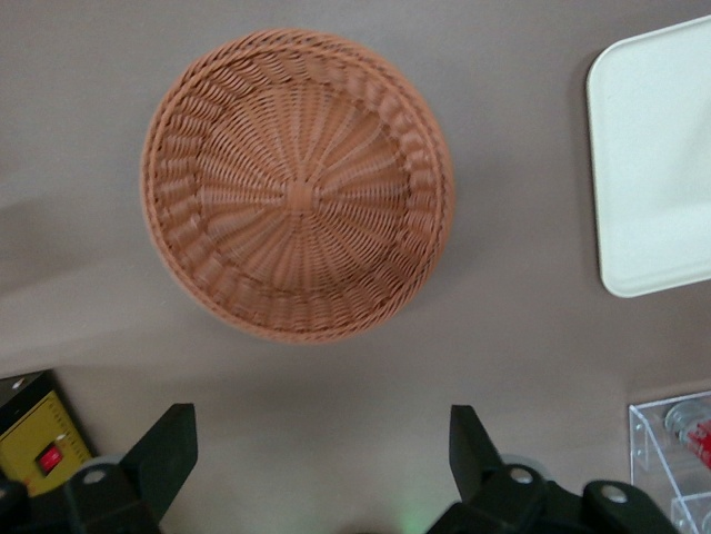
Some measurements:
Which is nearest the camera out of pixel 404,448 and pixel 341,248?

pixel 341,248

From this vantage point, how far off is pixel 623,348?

approximately 51.9 cm

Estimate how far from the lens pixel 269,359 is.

approximately 52.5 cm

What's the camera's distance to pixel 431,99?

approximately 42.2 cm

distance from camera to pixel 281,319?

approximately 46.1 cm

